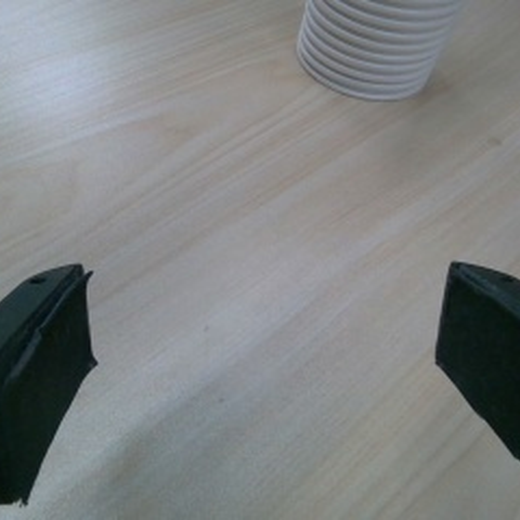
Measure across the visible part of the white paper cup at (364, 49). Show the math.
True size: about 6.9 cm
Edge pixels: (297, 49), (440, 49)
Size in the image = 440 - 297 = 143 px
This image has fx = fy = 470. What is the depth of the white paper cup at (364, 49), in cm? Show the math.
Distance from the camera = focal length * true size / size in the image = 470 * 6.9 / 143 = 22.7 cm
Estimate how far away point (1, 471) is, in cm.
6.6
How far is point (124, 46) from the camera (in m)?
0.247
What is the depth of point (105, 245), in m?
0.176
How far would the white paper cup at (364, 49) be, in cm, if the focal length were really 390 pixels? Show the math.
Distance from the camera = focal length * true size / size in the image = 390 * 6.9 / 143 = 18.8 cm
